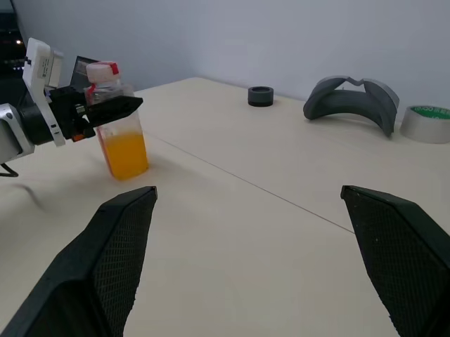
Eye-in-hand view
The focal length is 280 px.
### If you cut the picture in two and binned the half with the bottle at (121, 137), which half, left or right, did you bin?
left

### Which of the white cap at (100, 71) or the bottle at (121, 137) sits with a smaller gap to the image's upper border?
the white cap

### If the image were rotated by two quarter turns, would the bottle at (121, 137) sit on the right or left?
right

